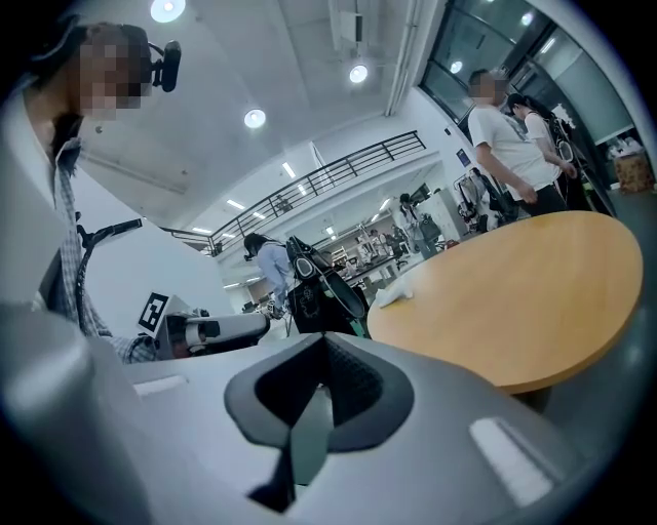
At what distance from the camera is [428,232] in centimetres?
321.6

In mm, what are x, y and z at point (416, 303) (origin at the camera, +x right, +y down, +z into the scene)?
(269, 137, 436)

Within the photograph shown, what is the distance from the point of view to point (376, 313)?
20.80 inches

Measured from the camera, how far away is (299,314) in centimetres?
116.3

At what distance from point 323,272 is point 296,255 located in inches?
9.32

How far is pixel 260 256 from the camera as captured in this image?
52.60 inches

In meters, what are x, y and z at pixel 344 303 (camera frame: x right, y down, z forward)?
(0.110, 0.325, 1.113)

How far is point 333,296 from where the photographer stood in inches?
43.92

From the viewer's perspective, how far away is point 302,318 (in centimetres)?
114.6

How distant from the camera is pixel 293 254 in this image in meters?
1.116

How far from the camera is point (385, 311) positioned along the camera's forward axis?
502mm

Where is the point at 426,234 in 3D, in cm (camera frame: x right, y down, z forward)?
(223.3, -56.9, 321.3)

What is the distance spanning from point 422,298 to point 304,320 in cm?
91.7

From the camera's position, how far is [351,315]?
1.109 metres
